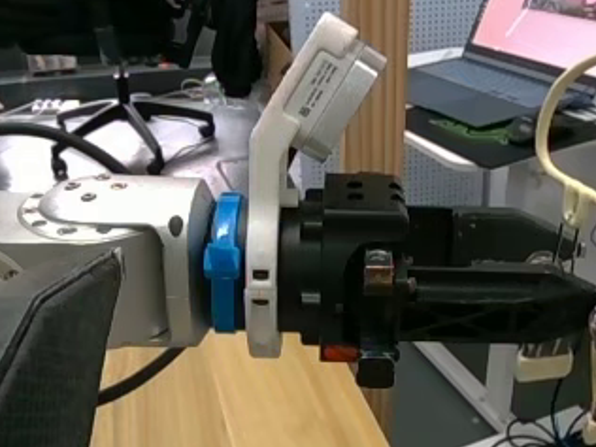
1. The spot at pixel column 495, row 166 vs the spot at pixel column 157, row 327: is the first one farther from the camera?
yes
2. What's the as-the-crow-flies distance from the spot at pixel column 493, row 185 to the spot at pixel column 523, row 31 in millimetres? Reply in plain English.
A straight line from the spot at pixel column 493, row 185 to the spot at pixel column 523, row 31 would be 430 millimeters long.
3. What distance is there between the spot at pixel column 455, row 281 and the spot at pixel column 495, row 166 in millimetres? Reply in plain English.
Taking depth into account, the spot at pixel column 455, row 281 and the spot at pixel column 495, row 166 are 818 millimeters apart.
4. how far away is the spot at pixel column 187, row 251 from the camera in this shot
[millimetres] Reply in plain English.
The camera sees the spot at pixel column 187, row 251 at a depth of 250 millimeters.
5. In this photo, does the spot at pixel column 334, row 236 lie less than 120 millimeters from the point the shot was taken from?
no
